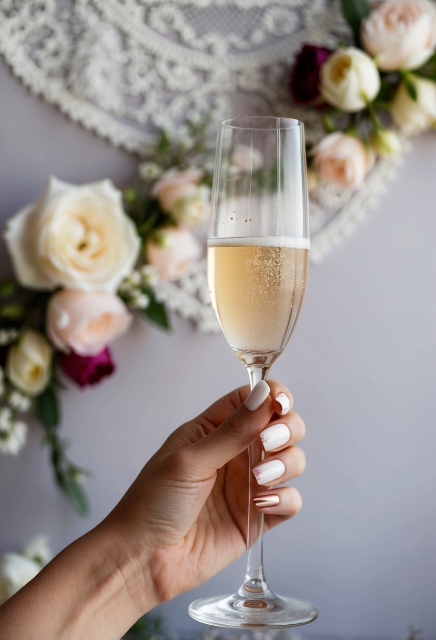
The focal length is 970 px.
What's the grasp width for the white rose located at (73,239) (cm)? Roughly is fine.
Approximately 9 cm
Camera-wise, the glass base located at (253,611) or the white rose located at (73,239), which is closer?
The glass base
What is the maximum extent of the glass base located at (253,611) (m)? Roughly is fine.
Approximately 0.06 m
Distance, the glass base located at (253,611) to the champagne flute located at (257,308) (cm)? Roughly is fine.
Approximately 13 cm
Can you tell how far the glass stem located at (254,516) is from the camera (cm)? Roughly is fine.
Approximately 45 cm
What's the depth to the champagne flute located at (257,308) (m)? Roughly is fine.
Approximately 0.43 m
